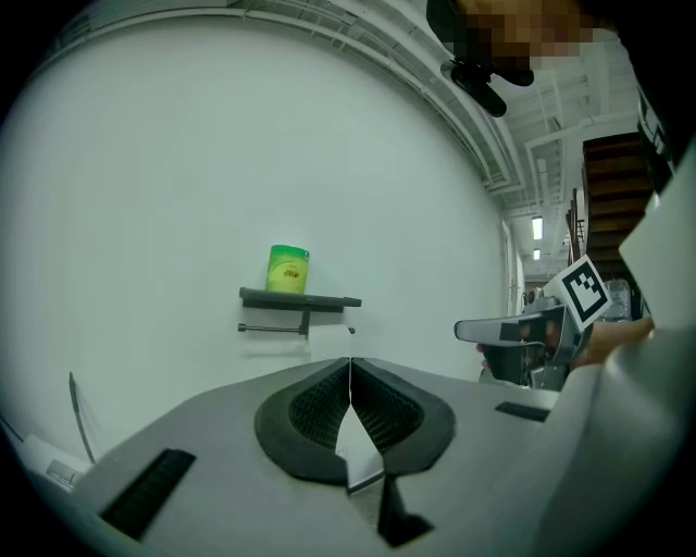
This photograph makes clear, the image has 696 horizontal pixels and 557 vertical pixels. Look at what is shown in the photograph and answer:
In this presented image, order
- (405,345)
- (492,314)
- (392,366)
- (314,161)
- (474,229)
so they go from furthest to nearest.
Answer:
1. (492,314)
2. (474,229)
3. (405,345)
4. (314,161)
5. (392,366)

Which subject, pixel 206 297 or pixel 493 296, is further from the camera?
pixel 493 296

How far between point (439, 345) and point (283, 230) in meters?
0.929

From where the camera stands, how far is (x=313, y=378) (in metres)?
0.078

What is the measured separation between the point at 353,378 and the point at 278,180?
50.1 centimetres

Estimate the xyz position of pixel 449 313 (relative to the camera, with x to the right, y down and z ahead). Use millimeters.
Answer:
(586, 209, 859)

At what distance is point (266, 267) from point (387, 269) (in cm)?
41.0

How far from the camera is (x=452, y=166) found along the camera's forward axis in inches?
40.89

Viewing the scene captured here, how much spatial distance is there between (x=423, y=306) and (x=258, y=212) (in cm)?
73.6

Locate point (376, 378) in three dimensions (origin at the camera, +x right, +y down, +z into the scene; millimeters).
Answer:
(15, 54, 80)

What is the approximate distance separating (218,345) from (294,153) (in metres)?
0.578

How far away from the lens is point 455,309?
2.951ft

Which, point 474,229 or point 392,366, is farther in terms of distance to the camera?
point 474,229

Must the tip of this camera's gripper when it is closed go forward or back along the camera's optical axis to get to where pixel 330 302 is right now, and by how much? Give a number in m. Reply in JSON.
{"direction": "forward", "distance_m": 0.267}

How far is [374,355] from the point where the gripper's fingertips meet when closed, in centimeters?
51.5

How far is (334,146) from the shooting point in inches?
19.51

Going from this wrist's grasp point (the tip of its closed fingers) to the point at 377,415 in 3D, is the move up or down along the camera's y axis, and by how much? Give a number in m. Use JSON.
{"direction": "down", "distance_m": 0.022}

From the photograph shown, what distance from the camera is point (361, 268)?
54.1 cm

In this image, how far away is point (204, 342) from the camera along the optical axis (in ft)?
1.007

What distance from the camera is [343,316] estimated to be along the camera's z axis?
50.4 centimetres

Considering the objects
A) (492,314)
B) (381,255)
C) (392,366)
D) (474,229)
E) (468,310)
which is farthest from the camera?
(492,314)

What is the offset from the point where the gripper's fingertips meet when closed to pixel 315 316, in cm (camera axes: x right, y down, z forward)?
(-10.3, 5.5, 34.8)

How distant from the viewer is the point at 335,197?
49.4 centimetres

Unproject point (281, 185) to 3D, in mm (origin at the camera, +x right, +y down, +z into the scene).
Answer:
(-191, -260, 407)

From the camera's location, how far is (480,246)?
1.217m

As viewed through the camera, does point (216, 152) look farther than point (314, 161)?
No

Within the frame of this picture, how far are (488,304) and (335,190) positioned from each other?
5.847 ft
